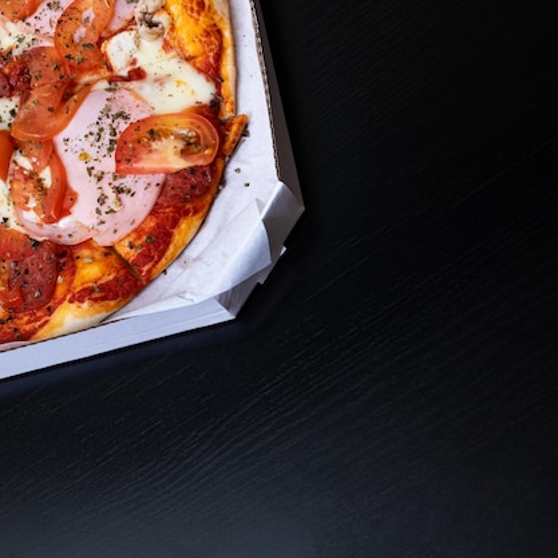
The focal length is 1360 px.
Along the camera's viewing axis, the pepperoni slice @ <20, 268> is 30 inches out.
The estimated depth of the surface at <71, 438> from the camera is 31 inches.
The depth of the surface at <63, 34> is 32 inches.
